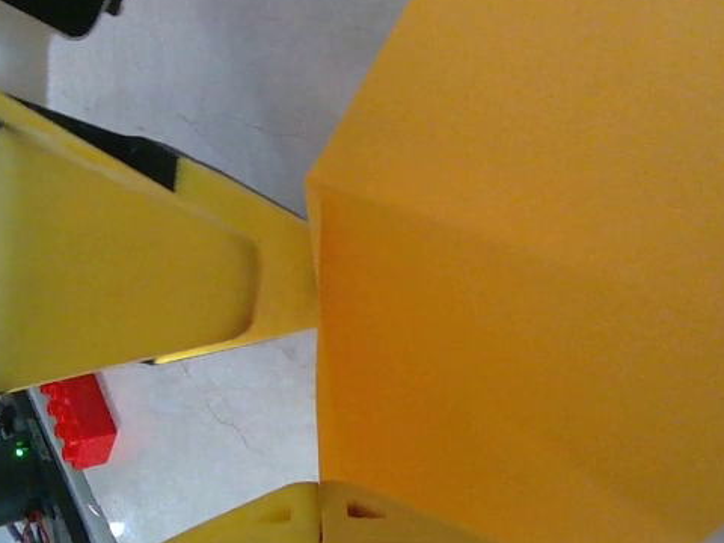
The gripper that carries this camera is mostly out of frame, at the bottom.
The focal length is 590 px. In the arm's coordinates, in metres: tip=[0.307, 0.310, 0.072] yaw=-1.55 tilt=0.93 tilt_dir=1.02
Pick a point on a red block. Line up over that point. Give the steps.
Red block: at (85, 427)
Where the gripper would land: (515, 447)
Offset right in the picture ≈ -0.255 m
Offset up in the picture ≈ -0.038 m, ignoring height (the point only appears above the landing spot because of the viewpoint)
Picture right, in the arm's axes = (cos(yaw), sin(yaw)) = (cos(-1.55), sin(-1.55)) = (0.021, -1.000)
Picture up, in the arm's axes = (-sin(yaw), cos(yaw)) = (1.000, 0.021)
Move = offset right × picture right + offset up × picture up = -0.255 × (0.021, -1.000) + (-0.038) × (1.000, 0.021) = (-0.043, 0.254) m
Target = tip + move = (0.307, 0.310) + (-0.043, 0.254) = (0.264, 0.564) m
Length of the move = √((-0.043)² + 0.254²) = 0.258 m
Lined up to begin with (within 0.02 m)? 0.258 ≥ 0.02, so no
